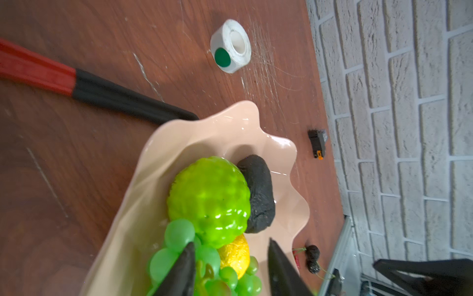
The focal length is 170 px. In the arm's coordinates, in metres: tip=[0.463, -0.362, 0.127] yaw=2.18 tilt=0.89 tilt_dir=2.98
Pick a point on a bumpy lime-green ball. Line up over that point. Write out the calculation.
Bumpy lime-green ball: at (209, 193)
Going straight down, the gripper lands at: (200, 234)
Offset right in the picture ~ 0.007 m
Offset up in the picture ~ 0.026 m
Picture right, in the arm's axes = (cos(yaw), sin(yaw)) = (cos(2.18), sin(2.18)) = (-0.572, 0.820)
Picture up, in the arm's axes = (-sin(yaw), cos(yaw)) = (-0.820, -0.572)
Move = offset right * picture right + offset up * picture up = 0.007 * (-0.572, 0.820) + 0.026 * (-0.820, -0.572) = (-0.025, -0.009) m
New position = tip + move = (0.463, -0.362) + (-0.025, -0.009) = (0.438, -0.371) m
Length of the move = sqrt((-0.025)**2 + (-0.009)**2) = 0.027 m
Lined up before moving (within 0.02 m)? 0.027 >= 0.02, so no
